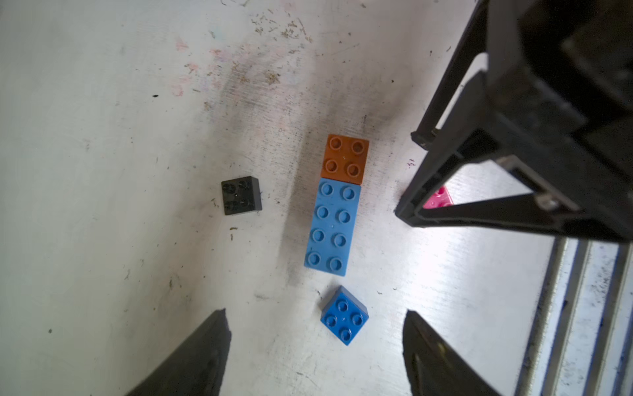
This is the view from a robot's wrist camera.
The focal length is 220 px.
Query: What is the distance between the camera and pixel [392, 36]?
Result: The camera is separated from pixel [392, 36] by 220 mm.
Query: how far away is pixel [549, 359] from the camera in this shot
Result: From the lens, pixel [549, 359] is about 188 mm away.
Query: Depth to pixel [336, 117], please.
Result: The estimated depth of pixel [336, 117] from the camera is 223 mm.
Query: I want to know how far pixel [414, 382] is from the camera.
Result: From the lens, pixel [414, 382] is about 83 mm away.
